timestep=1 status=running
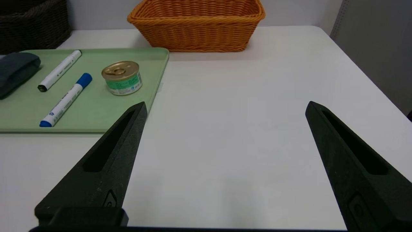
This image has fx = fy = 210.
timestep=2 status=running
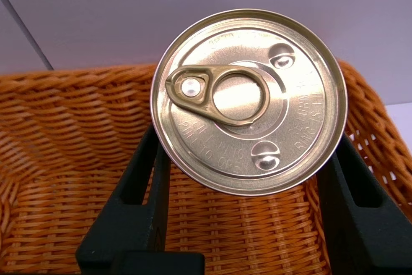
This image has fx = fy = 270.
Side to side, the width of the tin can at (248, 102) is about 7 cm.
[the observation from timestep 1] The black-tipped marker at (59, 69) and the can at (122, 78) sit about 18 cm from each other.
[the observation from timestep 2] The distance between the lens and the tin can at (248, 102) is 10 cm.
